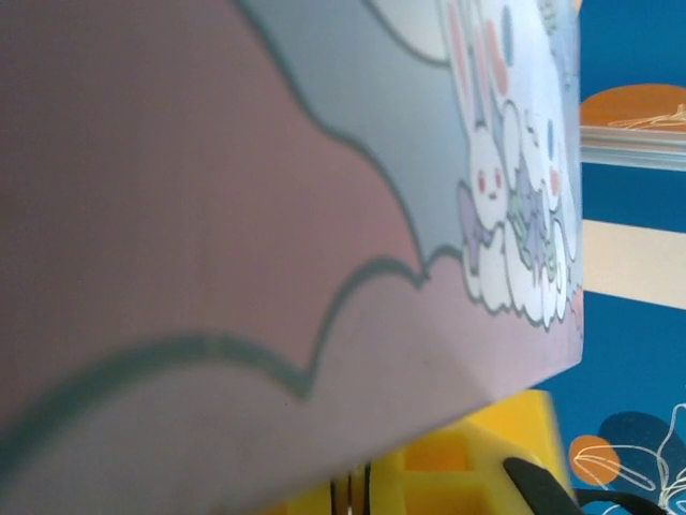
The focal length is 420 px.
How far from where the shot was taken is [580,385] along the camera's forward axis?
0.594m

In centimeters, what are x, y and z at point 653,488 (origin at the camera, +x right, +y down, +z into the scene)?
(39.7, 29.7, 53.5)

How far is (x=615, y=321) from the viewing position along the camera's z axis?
23.81 inches

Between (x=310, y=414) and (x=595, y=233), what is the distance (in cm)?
71.6

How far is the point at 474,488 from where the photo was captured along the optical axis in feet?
0.186

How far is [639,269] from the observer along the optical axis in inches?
24.21

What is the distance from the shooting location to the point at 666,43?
1.581 ft

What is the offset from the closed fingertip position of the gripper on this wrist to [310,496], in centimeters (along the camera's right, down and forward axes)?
(-0.6, -0.4, -4.0)

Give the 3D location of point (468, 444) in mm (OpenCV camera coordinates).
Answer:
(20, 30, 67)

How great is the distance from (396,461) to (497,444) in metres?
0.017

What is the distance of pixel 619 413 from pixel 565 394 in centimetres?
6.8

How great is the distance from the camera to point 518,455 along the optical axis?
0.209ft

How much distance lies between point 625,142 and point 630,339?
0.988ft

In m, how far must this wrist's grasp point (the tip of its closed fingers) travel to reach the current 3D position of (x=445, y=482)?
0.037

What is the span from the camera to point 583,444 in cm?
57.2

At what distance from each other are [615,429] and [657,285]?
21.3 cm

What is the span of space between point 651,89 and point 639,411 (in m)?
0.430

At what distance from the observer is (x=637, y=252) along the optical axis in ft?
2.042

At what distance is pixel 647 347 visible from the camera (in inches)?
22.96

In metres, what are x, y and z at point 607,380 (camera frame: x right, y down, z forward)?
(0.370, 0.173, 0.586)
